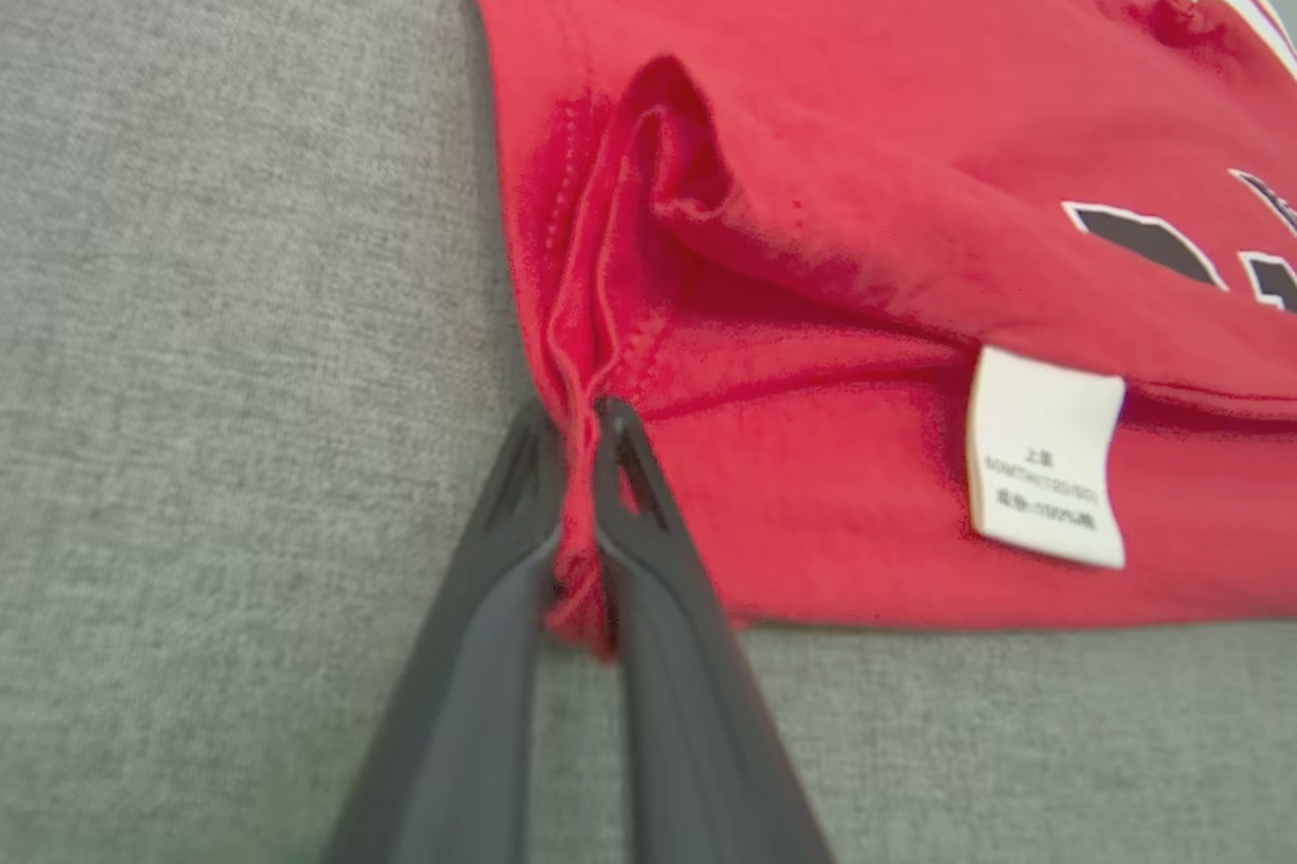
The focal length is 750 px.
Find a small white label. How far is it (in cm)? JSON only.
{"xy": [1039, 402], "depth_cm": 12.7}
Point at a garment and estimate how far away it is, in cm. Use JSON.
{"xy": [822, 173], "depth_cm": 11.0}
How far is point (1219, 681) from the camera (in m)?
0.130
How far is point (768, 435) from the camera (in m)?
0.114
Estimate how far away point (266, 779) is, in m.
0.078
